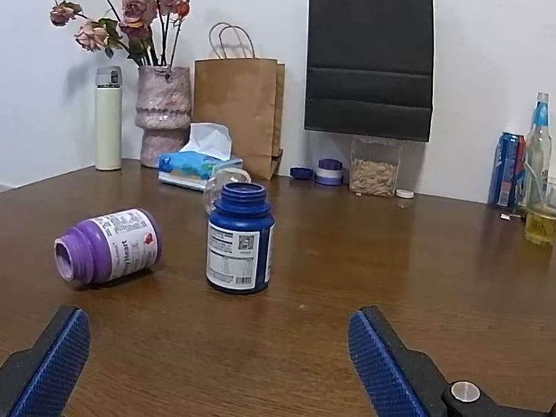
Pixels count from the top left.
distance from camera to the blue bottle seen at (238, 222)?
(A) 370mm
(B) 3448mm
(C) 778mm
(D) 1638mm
A
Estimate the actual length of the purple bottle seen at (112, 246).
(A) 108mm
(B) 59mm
A
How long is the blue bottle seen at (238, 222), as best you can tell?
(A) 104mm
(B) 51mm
A
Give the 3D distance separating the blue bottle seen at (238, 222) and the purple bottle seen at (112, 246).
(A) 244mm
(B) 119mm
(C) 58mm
B
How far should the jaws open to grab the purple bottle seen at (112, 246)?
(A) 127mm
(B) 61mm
B
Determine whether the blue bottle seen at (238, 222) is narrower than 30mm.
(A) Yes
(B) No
B
